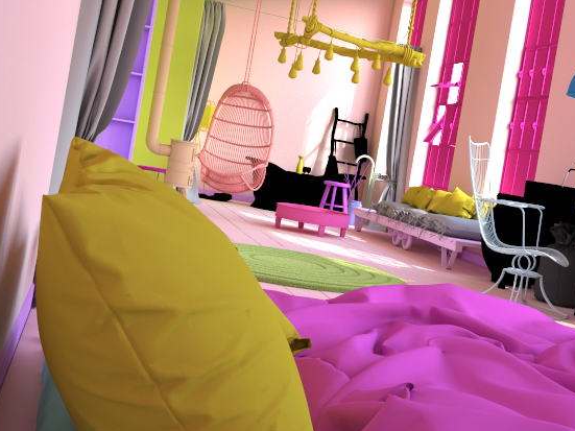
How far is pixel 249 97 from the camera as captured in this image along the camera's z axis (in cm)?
1115

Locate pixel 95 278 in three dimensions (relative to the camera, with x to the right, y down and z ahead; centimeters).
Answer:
(-29, 9, 141)

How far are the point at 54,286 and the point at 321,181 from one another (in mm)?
12342

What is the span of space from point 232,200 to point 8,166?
12.5 metres

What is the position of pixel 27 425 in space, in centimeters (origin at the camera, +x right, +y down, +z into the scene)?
(-73, 59, 267)

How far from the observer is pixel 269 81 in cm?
1479

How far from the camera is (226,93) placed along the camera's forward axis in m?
11.1

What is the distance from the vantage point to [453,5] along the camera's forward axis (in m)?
12.9

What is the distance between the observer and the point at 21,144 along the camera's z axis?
2364 millimetres

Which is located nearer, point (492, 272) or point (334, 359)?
point (334, 359)

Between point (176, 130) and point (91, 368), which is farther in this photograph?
point (176, 130)

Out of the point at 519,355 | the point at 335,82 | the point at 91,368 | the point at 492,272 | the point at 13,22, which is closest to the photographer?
the point at 91,368

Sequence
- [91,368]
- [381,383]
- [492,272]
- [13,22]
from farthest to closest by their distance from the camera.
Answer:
[492,272], [381,383], [13,22], [91,368]

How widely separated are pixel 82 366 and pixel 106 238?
0.23m

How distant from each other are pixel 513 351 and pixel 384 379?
0.75 meters

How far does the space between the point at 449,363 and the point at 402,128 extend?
11.0 metres

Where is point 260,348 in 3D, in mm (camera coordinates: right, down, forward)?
(-46, 230, 1623)

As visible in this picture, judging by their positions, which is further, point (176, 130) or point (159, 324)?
point (176, 130)

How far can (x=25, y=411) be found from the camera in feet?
9.12

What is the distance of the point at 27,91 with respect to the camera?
2.28 m

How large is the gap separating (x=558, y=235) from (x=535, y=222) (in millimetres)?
723

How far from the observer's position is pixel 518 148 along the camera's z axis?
403 inches

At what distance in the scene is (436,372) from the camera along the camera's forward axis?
7.94ft
